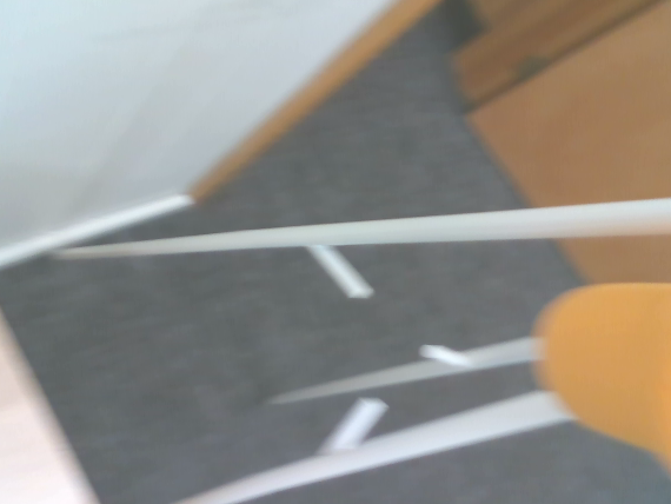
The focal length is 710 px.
what depth is the spot at column 336, row 496 at
1.59 m.
Does the spot at column 68, row 342 or the spot at column 433, row 166 sit farther from the camera?
The spot at column 433, row 166.
depth of the grey carpet at column 299, row 355
1.62 m.
Given the spot at column 507, row 103 and the spot at column 273, row 456, return the one closer to the camera.
The spot at column 273, row 456.
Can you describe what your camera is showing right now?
It's a blurry, tilted view of a dark grey floor with a few short white strips on it, pale tapered legs and a rounded orange shape at the right, with a pale wall and wooden surfaces around.
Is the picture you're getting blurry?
Yes, it's blurry.
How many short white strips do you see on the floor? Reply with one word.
Three
